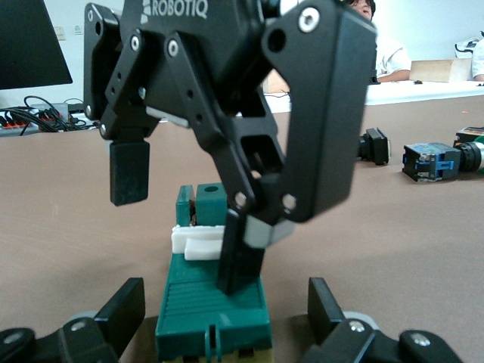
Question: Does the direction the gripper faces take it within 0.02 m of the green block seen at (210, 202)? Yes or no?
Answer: no

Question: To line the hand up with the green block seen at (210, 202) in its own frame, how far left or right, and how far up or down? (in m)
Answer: left 0.009 m, then up 0.052 m

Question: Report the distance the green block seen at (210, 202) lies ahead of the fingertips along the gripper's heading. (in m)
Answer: 0.008 m

